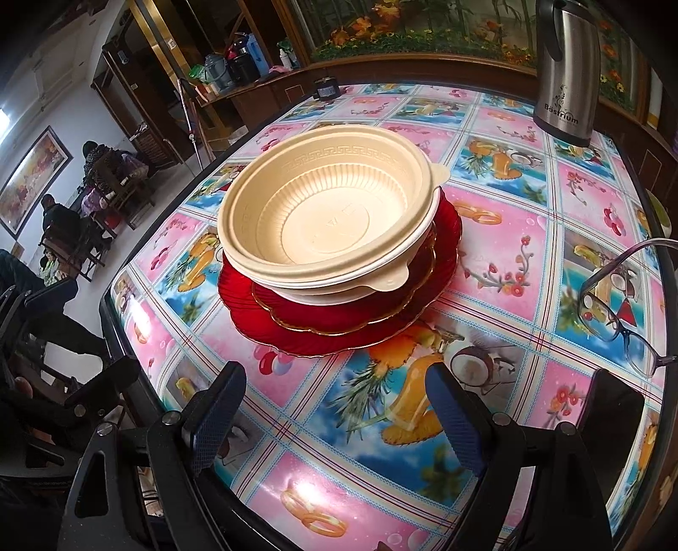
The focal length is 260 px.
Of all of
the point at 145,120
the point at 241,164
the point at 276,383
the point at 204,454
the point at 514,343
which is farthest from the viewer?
the point at 145,120

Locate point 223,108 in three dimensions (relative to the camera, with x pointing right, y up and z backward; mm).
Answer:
(-942, 1566, -1657)

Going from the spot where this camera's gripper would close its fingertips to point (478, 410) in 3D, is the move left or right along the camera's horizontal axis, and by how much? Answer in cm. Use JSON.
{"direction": "right", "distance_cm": 4.8}

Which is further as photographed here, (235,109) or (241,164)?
(235,109)

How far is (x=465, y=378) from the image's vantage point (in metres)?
0.163

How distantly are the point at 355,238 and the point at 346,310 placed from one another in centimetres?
5.2

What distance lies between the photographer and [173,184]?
2.664 metres

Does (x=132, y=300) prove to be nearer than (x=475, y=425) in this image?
No

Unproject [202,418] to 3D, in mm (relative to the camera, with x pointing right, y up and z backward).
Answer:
(-44, -42, -72)

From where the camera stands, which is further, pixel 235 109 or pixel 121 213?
pixel 121 213

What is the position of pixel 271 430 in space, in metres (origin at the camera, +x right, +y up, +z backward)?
(-0.050, -0.108, -0.179)

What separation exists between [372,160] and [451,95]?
1.435 feet

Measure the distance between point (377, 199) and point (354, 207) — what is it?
0.064ft

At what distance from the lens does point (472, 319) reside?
183 millimetres

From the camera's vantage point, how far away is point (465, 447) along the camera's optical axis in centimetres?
6.7

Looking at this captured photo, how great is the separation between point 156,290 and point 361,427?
32.8cm

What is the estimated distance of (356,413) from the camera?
17.2cm

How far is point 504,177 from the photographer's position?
0.807 feet

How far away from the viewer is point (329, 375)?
7.60 inches

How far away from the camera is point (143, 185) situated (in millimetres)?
2487

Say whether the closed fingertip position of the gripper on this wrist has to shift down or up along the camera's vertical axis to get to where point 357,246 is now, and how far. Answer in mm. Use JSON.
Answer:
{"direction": "up", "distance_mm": 69}

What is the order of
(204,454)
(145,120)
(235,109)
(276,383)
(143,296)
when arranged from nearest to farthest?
(204,454) < (276,383) < (143,296) < (235,109) < (145,120)

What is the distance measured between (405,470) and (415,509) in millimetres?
32

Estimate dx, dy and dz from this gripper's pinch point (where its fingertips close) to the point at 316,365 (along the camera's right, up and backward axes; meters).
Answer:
(-0.015, -0.021, -0.070)

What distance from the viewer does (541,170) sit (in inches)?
9.35

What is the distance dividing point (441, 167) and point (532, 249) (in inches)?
5.36

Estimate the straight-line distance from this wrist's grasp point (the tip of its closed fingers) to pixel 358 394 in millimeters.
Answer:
65
